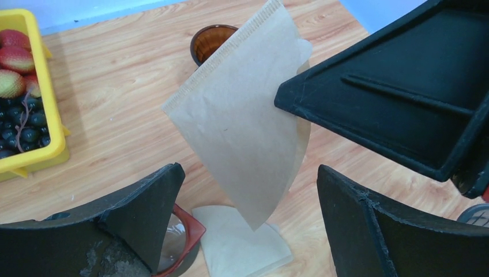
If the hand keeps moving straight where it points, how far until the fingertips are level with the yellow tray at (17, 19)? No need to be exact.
287 millimetres.

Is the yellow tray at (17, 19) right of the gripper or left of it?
Left.

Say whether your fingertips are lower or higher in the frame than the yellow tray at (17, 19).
Lower.

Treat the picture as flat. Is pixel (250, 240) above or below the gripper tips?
Below.

